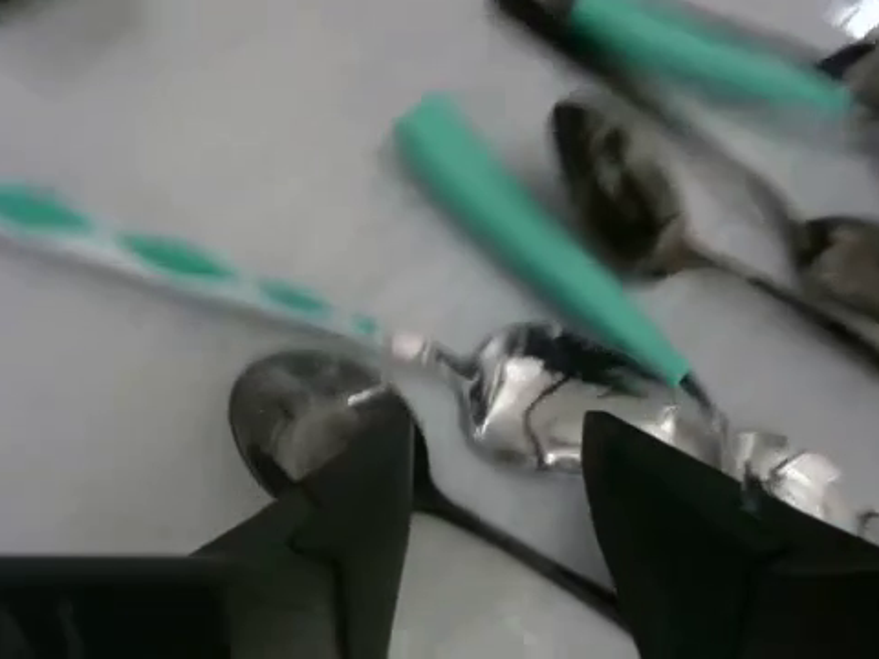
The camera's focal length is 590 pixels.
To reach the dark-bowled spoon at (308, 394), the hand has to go left.
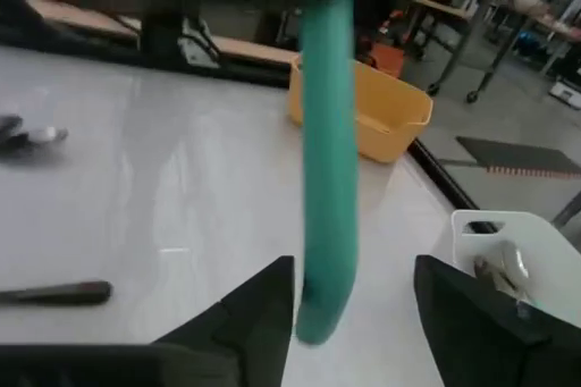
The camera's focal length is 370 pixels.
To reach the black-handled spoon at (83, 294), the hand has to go left.
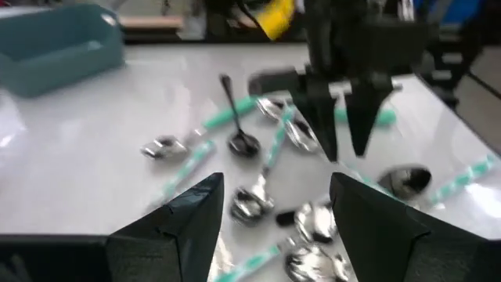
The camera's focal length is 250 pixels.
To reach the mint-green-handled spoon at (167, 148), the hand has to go left.
